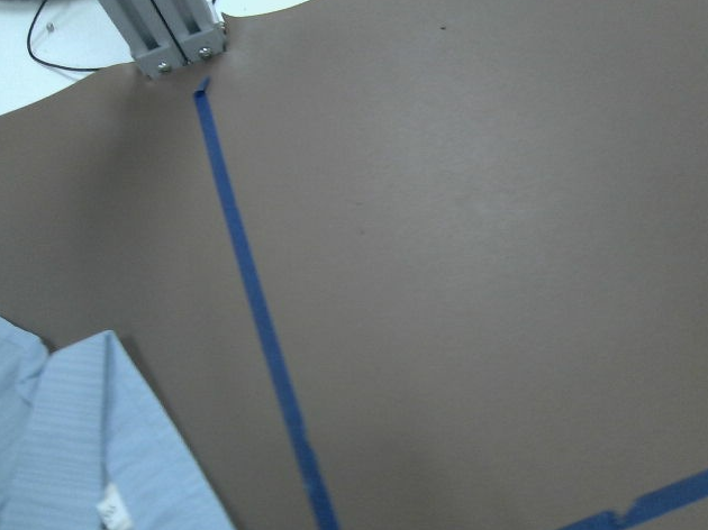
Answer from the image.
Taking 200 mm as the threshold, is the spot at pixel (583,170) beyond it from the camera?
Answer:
Yes
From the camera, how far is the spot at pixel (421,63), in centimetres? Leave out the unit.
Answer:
36.8
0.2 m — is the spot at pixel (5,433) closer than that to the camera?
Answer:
No
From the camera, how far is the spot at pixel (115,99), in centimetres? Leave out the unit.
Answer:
39.9
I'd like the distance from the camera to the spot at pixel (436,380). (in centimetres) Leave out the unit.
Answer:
27.4
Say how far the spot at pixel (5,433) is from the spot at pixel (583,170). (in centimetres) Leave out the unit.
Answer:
37.6
